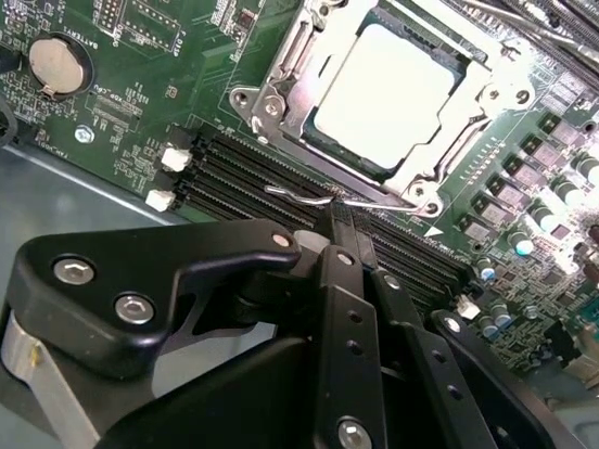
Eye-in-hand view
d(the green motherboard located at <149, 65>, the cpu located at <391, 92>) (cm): 9.3
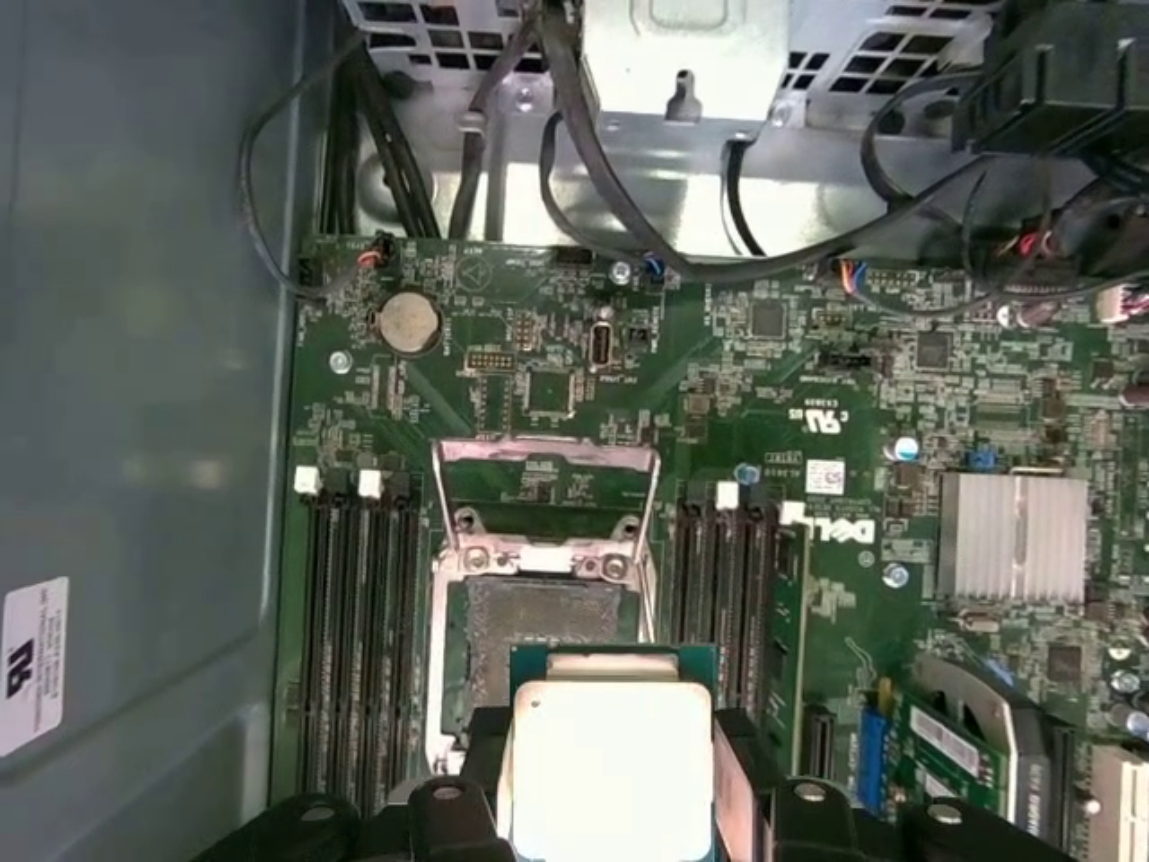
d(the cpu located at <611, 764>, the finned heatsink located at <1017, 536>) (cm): 16.6
